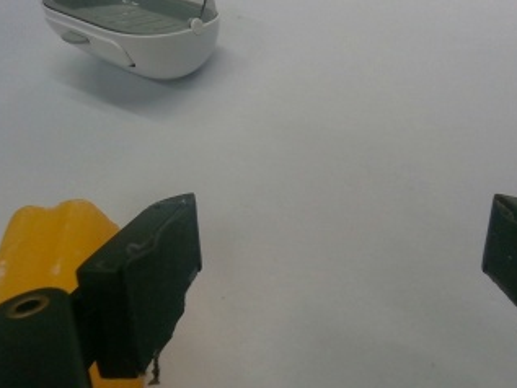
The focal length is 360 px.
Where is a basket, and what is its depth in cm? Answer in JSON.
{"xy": [141, 35], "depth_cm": 22.6}
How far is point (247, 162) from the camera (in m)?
0.229
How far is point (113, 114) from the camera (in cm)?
26.1
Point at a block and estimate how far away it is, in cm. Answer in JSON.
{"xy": [39, 248], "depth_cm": 12.8}
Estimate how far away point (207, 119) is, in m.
0.253
